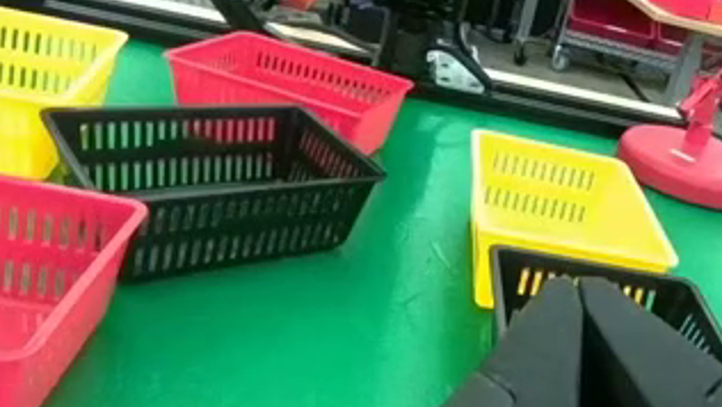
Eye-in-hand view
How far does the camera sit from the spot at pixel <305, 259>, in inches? Approximately 16.9in.
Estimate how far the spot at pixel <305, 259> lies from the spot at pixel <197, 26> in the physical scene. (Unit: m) I get 0.410m.
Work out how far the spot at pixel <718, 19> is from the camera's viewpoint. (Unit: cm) Approximately 207.4cm.
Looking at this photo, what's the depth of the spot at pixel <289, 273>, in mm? 412mm, roughly.
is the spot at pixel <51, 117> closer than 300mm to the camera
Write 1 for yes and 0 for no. 0
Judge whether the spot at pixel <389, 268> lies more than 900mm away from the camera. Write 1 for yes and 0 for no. 0
